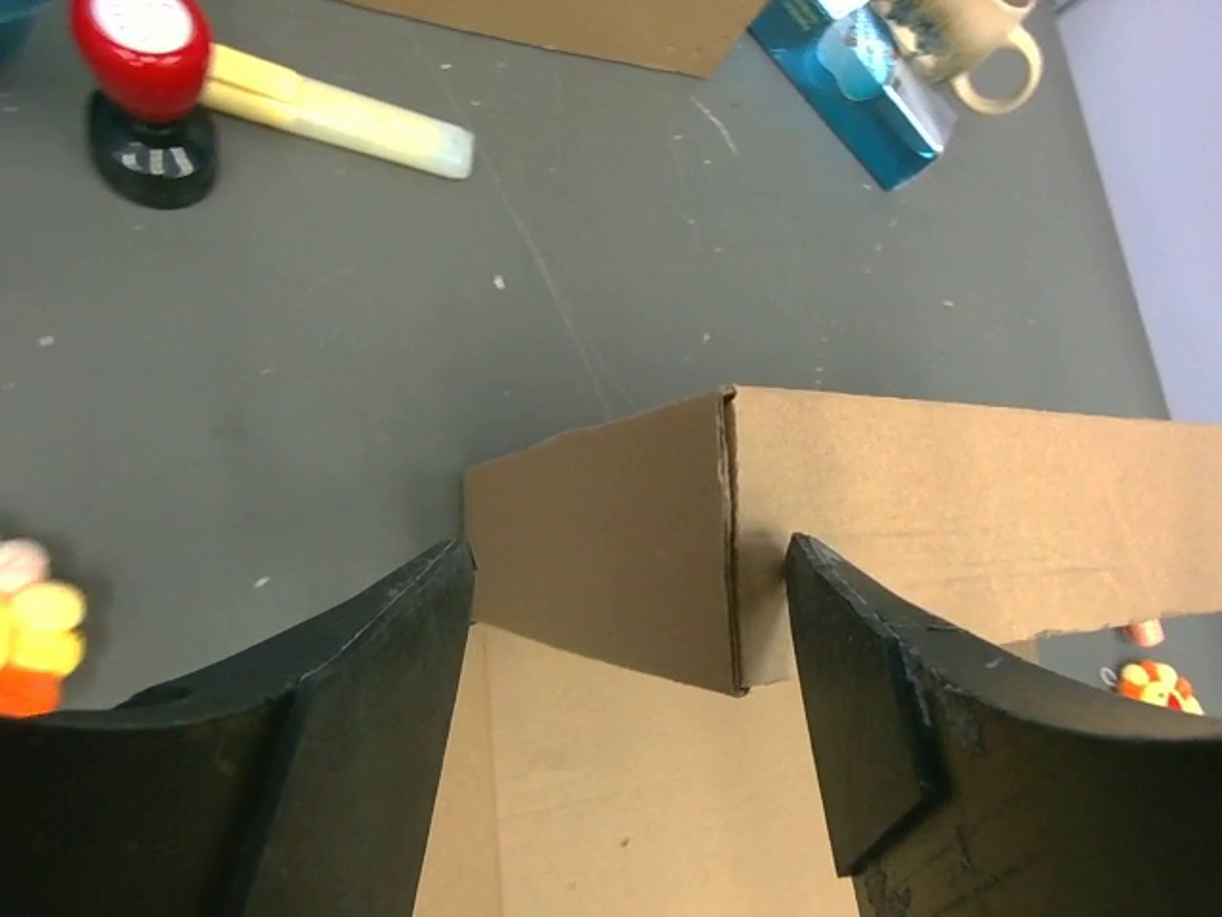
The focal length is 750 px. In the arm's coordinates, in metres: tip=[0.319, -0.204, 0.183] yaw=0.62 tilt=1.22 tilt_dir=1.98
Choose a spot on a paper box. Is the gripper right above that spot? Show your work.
Paper box: pixel (631, 539)
Where the gripper would land: (414, 617)
Gap right in the picture ≈ 0.016 m
Gap up in the picture ≈ 0.008 m
Picture right, in the arm's axes = (cos(yaw), sin(yaw)) = (cos(0.62), sin(0.62)) = (0.814, 0.581)
Picture up, in the arm's axes = (-sin(yaw), cos(yaw)) = (-0.581, 0.814)
Move = gap right × picture right + gap up × picture up = 0.016 × (0.814, 0.581) + 0.008 × (-0.581, 0.814) = (0.008, 0.016) m
New position = tip + move = (0.319, -0.204) + (0.008, 0.016) = (0.327, -0.188) m
Distance to move = √(0.008² + 0.016²) = 0.018 m
Lined up (within 0.02 m)? 0.018 < 0.02, so yes
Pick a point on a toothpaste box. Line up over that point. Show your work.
Toothpaste box: pixel (833, 46)
Where the gripper would land: (414, 617)
Gap right in the picture ≈ 0.212 m
Gap up in the picture ≈ 0.344 m
Picture right, in the arm's axes = (cos(yaw), sin(yaw)) = (cos(0.62), sin(0.62)) = (0.814, 0.581)
Picture up, in the arm's axes = (-sin(yaw), cos(yaw)) = (-0.581, 0.814)
Move = gap right × picture right + gap up × picture up = 0.212 × (0.814, 0.581) + 0.344 × (-0.581, 0.814) = (-0.027, 0.403) m
New position = tip + move = (0.319, -0.204) + (-0.027, 0.403) = (0.292, 0.199) m
Distance to move = √((-0.027)² + 0.403²) = 0.404 m
Lined up before moving (within 0.02 m)? 0.404 ≥ 0.02, so no
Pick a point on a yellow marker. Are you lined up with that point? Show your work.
Yellow marker: pixel (249, 86)
Where the gripper would land: (414, 617)
Gap right in the picture ≈ -0.086 m
Gap up in the picture ≈ 0.193 m
Picture right, in the arm's axes = (cos(yaw), sin(yaw)) = (cos(0.62), sin(0.62)) = (0.814, 0.581)
Picture up, in the arm's axes = (-sin(yaw), cos(yaw)) = (-0.581, 0.814)
Move = gap right × picture right + gap up × picture up = -0.086 × (0.814, 0.581) + 0.193 × (-0.581, 0.814) = (-0.182, 0.107) m
New position = tip + move = (0.319, -0.204) + (-0.182, 0.107) = (0.137, -0.097) m
Distance to move = √((-0.182)² + 0.107²) = 0.211 m
Lined up (within 0.02 m)? 0.211 ≥ 0.02, so no
